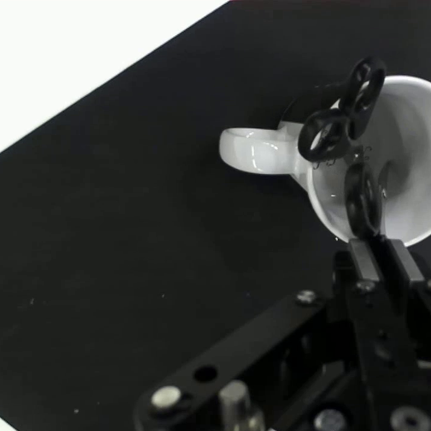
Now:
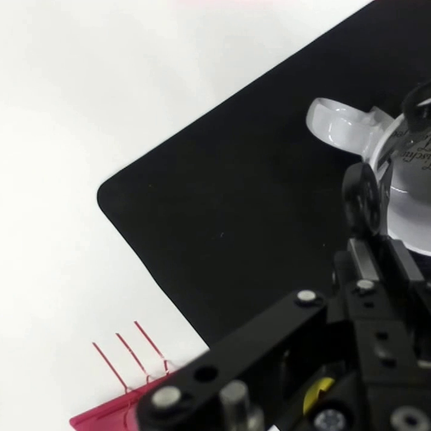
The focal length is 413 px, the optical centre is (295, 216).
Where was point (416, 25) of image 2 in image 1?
[232, 57]
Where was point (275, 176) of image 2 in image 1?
[95, 225]
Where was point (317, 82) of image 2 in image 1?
[132, 117]
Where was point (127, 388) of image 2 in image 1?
out of view
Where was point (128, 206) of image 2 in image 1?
out of view
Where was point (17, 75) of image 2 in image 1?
out of view
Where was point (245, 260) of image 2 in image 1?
[68, 327]
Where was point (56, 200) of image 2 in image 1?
out of view
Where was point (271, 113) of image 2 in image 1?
[80, 153]
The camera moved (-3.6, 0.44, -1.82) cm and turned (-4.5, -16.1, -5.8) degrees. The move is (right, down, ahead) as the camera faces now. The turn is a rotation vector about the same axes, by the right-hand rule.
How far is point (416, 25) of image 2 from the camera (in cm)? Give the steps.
Match in image 1: (232, 57)
Lens distortion: small
Corrected for the turn = (232, 57) rotated by (4.5, 16.1, 5.8) degrees = (367, 18)
Disparity in x = 367 - 416 = -49 px
Pixels from centre = 367 - 295 = 72 px
Depth = (focal length · move right - pixels from centre · move ahead) / disparity = (413 · (-3.6) - 72 · (-1.82)) / (-49) = (-1486.8 - (-131.04)) / (-49) = -1355.76 / (-49) = 27.7 cm
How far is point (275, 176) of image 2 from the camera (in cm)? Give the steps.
Match in image 1: (95, 225)
Lens distortion: small
Corrected for the turn = (95, 225) rotated by (4.5, 16.1, 5.8) degrees = (225, 180)
Disparity in x = 225 - 275 = -50 px
Pixels from centre = 225 - 295 = -70 px
Depth = (focal length · move right - pixels from centre · move ahead) / disparity = (413 · (-3.6) - (-70) · (-1.82)) / (-50) = (-1486.8 - 127.4) / (-50) = -1614.2 / (-50) = 32.3 cm
